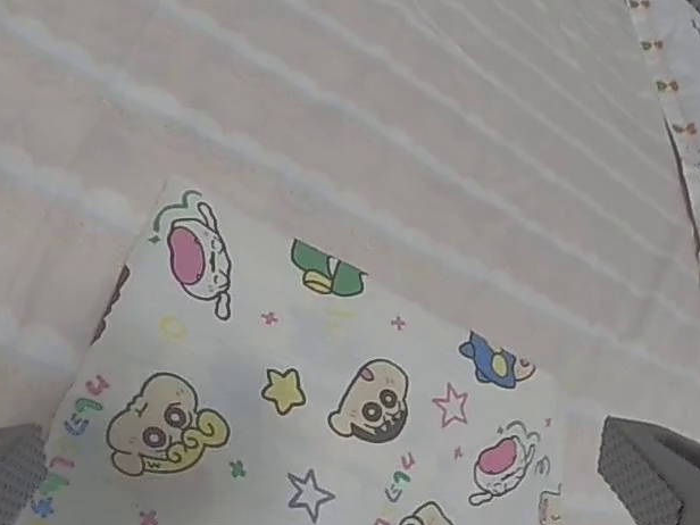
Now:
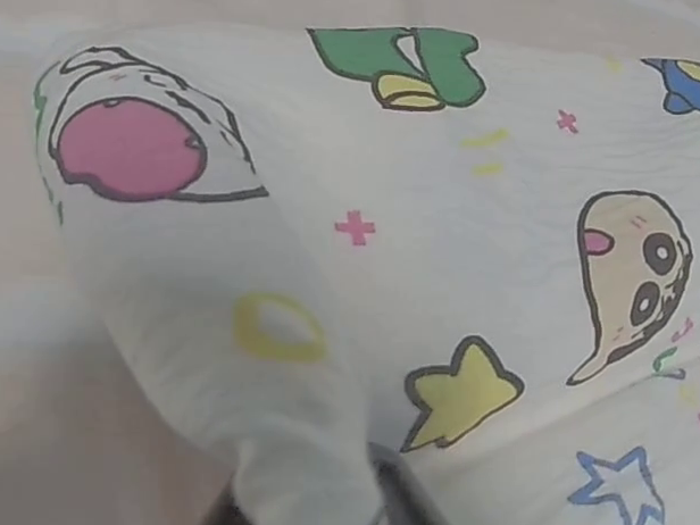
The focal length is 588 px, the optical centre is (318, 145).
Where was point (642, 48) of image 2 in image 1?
[304, 235]
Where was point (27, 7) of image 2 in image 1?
out of view
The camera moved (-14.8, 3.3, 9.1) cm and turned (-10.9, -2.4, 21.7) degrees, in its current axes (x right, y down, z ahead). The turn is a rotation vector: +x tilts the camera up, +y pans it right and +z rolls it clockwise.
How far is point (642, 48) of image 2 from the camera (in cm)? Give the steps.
Same point in image 1: (304, 235)
Lens distortion: too large to triangulate
Depth by eye ≈ 27.1 cm
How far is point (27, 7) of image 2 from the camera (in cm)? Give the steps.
Same point in image 1: out of view, so can't triangulate
Depth by eye ≈ 15.8 cm
